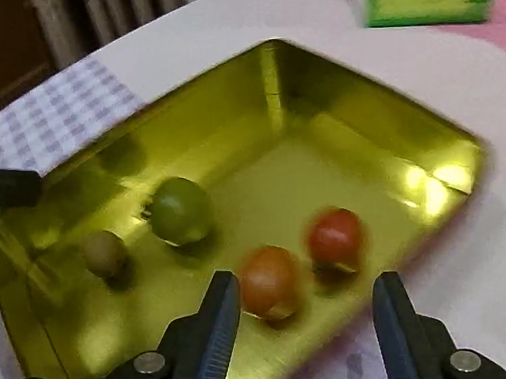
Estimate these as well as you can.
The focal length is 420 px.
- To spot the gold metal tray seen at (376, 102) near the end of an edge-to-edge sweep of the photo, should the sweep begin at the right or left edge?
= left
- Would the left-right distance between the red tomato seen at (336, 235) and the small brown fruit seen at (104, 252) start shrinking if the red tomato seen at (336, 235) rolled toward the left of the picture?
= yes
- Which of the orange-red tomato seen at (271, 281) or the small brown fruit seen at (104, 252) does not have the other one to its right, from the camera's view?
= the orange-red tomato
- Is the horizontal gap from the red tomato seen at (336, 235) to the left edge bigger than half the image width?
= yes
